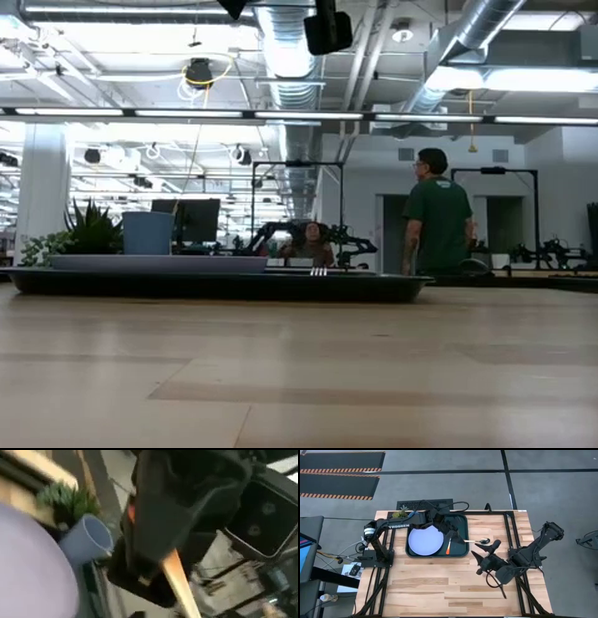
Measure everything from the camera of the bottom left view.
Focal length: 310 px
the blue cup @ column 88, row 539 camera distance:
636 millimetres
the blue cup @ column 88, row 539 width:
110 millimetres
